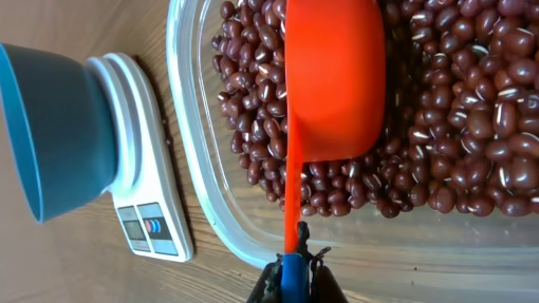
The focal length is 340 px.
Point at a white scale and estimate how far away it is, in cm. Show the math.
Pixel: (144, 189)
Edges: (110, 53), (160, 258)
Apparent span = √((160 − 110)² + (258 − 53)²) = 211 px
Actual span ≈ 21.3 cm
Depth = focal length × actual span / apparent span = 340 × 21.3 / 211 = 34.3 cm
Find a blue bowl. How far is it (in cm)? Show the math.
Pixel: (52, 96)
Edges: (41, 50), (80, 206)
Apparent span = √((80 − 41)² + (206 − 50)²) = 161 px
Actual span ≈ 14.0 cm
Depth = focal length × actual span / apparent span = 340 × 14.0 / 161 = 29.6 cm
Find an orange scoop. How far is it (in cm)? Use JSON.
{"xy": [336, 72], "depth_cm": 9.8}
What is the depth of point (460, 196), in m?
0.100
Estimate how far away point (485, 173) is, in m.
0.094
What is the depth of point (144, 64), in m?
0.343
